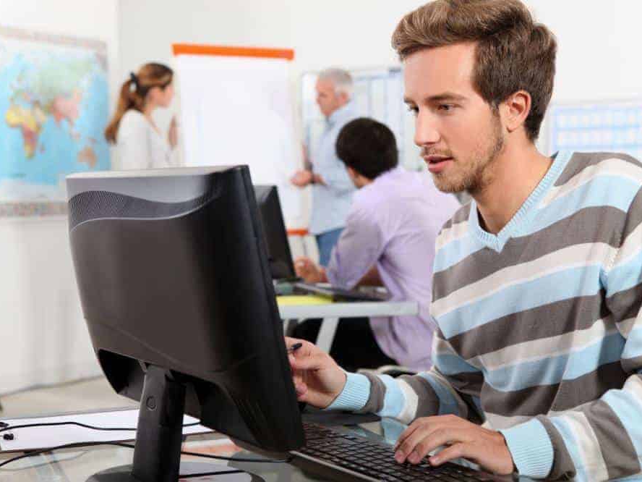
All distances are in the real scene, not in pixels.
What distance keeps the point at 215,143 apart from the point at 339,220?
33.7 inches

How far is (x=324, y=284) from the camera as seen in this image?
3291 mm

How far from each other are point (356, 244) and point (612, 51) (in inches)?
84.5

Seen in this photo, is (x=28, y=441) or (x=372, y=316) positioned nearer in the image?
(x=28, y=441)

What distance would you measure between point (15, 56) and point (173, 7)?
5.27 feet

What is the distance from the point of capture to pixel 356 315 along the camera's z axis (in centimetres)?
276

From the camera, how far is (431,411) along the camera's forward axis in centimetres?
130

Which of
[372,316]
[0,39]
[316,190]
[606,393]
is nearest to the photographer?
[606,393]

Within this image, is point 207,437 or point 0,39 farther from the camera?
point 0,39

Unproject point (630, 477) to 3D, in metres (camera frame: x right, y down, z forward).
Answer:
(0.36, 0.27, 1.04)

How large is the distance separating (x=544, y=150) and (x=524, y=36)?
12.2 ft

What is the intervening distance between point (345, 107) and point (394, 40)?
404 centimetres

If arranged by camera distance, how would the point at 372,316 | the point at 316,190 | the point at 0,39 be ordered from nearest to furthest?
the point at 372,316 → the point at 0,39 → the point at 316,190

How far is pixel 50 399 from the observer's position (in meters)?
4.25

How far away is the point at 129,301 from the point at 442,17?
560mm

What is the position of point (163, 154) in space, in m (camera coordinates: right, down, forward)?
(-0.84, -0.46, 4.81)

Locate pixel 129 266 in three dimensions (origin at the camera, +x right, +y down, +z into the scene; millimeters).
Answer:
(-190, 26, 899)

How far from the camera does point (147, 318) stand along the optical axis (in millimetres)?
896

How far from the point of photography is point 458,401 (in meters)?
1.34

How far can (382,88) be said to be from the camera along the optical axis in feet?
17.4

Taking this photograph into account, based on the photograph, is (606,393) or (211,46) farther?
(211,46)

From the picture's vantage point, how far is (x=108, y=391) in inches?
175

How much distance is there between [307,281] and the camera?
3517 millimetres
